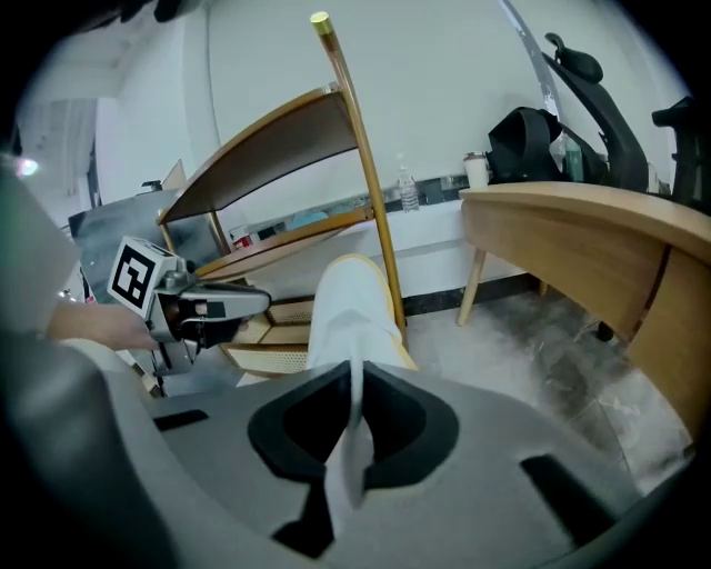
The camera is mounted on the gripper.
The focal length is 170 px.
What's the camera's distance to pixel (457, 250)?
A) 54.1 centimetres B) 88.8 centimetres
A)
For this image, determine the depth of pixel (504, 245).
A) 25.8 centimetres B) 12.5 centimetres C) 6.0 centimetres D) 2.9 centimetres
A)
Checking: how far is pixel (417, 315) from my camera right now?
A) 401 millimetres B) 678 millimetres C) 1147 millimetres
B)
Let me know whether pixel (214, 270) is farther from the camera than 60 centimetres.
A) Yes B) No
B)
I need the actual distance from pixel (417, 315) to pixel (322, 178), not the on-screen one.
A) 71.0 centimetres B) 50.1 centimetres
A)
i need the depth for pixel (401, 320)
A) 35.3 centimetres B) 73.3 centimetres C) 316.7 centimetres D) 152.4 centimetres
A)
